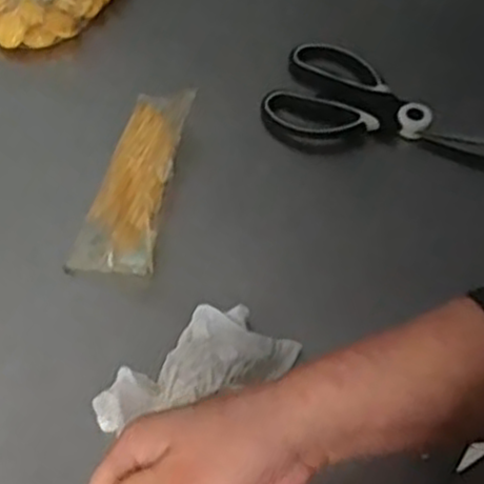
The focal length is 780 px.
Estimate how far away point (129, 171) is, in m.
0.575
